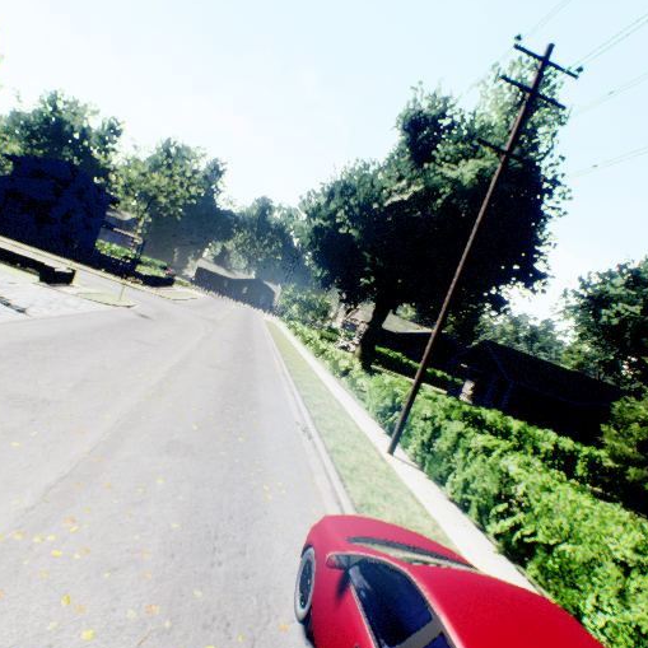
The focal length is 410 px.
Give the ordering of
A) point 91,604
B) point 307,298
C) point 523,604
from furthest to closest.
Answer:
point 307,298 > point 91,604 > point 523,604

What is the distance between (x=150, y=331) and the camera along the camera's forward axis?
1705cm

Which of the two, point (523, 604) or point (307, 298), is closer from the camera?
point (523, 604)

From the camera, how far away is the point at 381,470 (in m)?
10.0

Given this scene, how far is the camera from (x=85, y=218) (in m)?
40.8

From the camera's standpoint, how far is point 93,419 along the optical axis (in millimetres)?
6965

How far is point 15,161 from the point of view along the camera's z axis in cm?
4568

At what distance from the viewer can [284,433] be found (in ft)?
34.1

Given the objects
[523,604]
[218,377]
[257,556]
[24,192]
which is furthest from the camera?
[24,192]

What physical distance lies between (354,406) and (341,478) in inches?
339

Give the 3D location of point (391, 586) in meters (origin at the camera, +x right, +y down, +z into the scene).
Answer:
(0.52, 2.05, 3.15)

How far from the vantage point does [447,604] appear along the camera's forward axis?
9.08 ft

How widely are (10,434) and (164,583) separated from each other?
3.43 meters

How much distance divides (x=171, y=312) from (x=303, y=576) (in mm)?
24067

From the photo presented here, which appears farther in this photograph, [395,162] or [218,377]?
[395,162]

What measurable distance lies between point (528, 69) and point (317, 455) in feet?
88.5

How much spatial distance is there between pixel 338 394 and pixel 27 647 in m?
16.1

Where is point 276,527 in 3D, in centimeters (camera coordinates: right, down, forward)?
(-71, 302, 587)

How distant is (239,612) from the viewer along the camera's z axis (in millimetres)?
4018

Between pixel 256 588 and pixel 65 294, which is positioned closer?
pixel 256 588

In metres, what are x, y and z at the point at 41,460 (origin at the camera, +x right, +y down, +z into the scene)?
(-3.85, 1.86, 5.19)

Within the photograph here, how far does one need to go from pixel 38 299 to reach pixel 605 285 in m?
45.3

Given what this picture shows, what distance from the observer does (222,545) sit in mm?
4957
